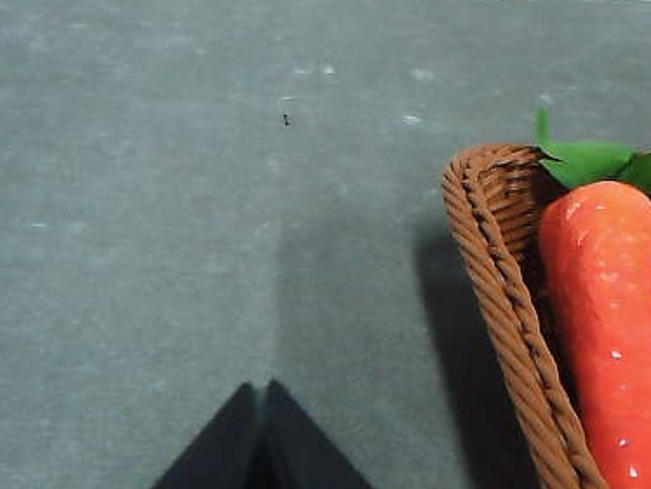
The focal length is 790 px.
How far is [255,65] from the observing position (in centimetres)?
54.4

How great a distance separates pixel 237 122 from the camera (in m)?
0.471

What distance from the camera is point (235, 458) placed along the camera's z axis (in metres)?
0.099

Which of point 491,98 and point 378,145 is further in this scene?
point 491,98

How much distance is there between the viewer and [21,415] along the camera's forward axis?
0.895 ft

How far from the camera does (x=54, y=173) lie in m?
0.403

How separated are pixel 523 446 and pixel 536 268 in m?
0.072

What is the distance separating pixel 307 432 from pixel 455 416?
0.643ft

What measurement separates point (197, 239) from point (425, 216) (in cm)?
11.7

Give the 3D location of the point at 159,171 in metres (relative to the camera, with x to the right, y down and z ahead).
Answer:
(-0.089, -0.039, 0.415)

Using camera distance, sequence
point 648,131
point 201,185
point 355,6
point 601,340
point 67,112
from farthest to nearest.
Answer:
point 355,6 → point 648,131 → point 67,112 → point 201,185 → point 601,340

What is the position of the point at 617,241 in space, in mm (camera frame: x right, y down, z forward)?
(98, -1, 277)

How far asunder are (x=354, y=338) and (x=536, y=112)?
26.1 centimetres

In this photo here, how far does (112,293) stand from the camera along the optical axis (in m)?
0.331

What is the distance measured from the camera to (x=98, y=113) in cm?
46.3

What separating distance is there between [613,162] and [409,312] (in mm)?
101

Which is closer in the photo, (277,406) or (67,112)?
(277,406)

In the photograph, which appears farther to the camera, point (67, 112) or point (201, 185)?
point (67, 112)

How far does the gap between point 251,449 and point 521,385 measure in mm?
131

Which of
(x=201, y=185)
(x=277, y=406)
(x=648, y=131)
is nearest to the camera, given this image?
(x=277, y=406)

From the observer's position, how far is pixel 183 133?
0.452 meters

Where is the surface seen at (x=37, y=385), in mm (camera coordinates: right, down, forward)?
(-105, 51, 284)

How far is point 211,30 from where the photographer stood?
0.594m
